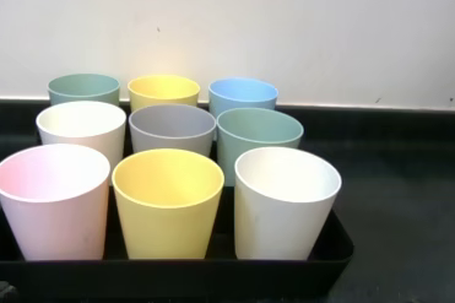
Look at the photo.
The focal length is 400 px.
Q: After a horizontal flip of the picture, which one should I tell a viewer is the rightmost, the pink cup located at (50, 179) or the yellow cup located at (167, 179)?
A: The pink cup.
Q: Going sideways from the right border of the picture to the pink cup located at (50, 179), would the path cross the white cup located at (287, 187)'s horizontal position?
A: Yes.
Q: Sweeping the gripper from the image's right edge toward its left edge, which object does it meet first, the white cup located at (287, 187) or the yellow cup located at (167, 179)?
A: The white cup.
